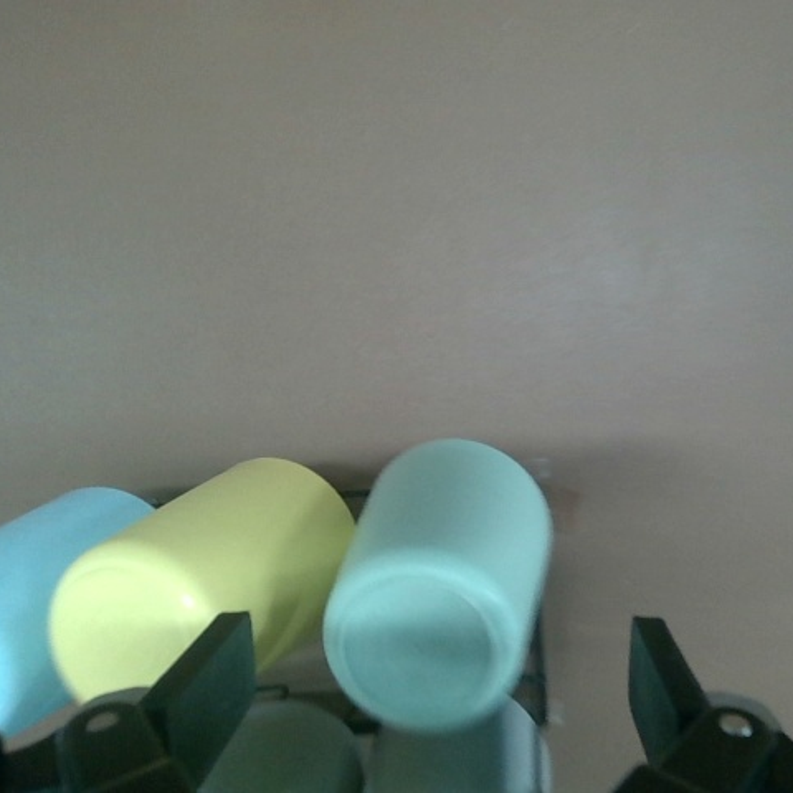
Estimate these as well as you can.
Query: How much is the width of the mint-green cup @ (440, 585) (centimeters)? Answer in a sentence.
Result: Measured across, the mint-green cup @ (440, 585) comes to 6.0 centimeters.
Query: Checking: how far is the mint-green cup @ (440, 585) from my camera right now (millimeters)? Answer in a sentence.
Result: The range from the camera to the mint-green cup @ (440, 585) is 176 millimeters.
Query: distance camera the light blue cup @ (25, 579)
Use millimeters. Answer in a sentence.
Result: Along the camera's viewing axis, the light blue cup @ (25, 579) is 201 millimeters out.
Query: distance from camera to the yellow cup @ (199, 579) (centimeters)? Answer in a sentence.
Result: The estimated depth of the yellow cup @ (199, 579) from the camera is 18.4 centimeters.
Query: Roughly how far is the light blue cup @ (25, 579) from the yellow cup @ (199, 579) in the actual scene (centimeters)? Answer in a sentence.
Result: The yellow cup @ (199, 579) lies at a distance from the light blue cup @ (25, 579) of about 6.6 centimeters.
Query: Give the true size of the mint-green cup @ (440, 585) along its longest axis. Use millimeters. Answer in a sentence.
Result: Along its longest axis, the mint-green cup @ (440, 585) measures 98 millimeters.
